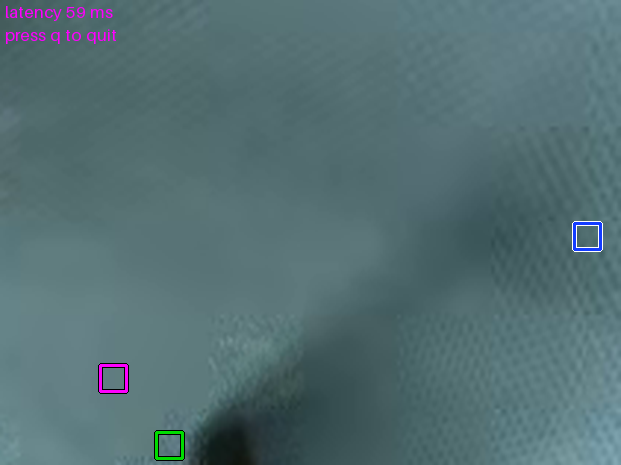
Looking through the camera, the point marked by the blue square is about 75 millimetres away.
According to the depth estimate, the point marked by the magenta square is 93 millimetres from the camera.
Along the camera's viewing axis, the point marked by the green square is 94 millimetres out.
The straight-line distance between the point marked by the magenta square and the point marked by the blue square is 46 millimetres.
